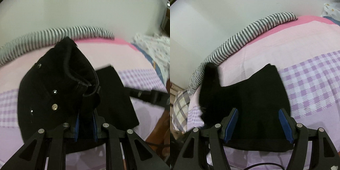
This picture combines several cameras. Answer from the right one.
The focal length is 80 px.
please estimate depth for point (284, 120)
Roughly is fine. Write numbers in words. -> Nine centimetres.
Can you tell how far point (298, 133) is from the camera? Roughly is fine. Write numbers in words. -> Six centimetres.
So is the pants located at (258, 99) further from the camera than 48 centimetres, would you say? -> No.
